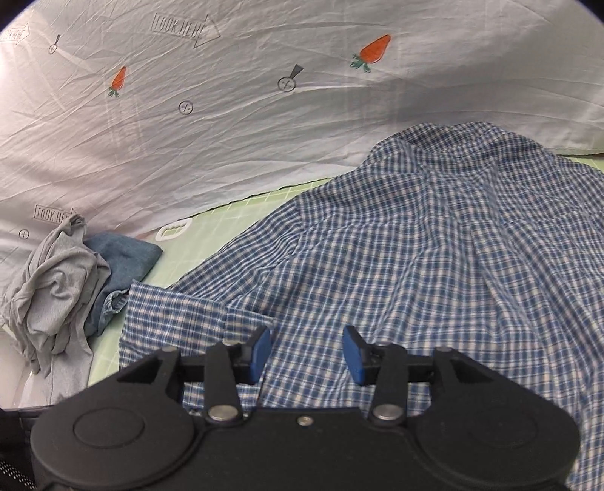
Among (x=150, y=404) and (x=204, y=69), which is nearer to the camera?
(x=150, y=404)

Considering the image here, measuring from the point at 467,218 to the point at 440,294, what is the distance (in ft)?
0.323

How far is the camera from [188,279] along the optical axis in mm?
348

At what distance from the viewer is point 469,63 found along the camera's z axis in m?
0.265

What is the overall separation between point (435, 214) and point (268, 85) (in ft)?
1.047

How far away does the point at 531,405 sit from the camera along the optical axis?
47mm

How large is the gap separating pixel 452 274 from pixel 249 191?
0.377m

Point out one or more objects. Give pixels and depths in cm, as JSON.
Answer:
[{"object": "white sheet", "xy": [227, 125], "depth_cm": 43.1}]

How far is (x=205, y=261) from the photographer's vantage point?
359 millimetres

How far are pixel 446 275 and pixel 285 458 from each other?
21.4 centimetres

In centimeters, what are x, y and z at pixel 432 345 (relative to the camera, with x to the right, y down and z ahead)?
(8.7, 5.8, 18.2)

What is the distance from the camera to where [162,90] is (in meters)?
0.389

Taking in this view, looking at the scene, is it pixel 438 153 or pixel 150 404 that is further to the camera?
pixel 438 153

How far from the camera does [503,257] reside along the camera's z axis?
212mm

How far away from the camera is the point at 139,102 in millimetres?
401

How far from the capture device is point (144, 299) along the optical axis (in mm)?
267

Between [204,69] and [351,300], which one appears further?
[204,69]

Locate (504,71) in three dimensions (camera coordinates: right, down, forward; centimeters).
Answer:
(27.3, -26.9, 25.2)
